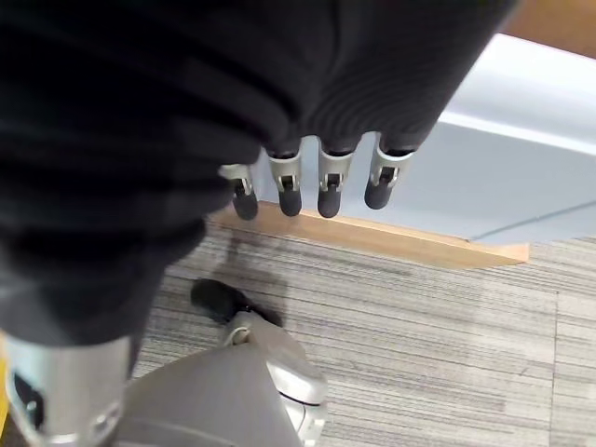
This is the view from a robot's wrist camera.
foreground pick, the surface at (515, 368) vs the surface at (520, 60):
The surface at (520, 60).
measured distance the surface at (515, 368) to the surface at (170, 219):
764 millimetres.
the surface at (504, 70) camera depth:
143 millimetres.
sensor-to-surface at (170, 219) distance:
66 millimetres.
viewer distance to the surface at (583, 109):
143 millimetres.
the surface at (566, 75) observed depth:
140 millimetres.
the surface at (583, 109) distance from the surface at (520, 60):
40 millimetres.
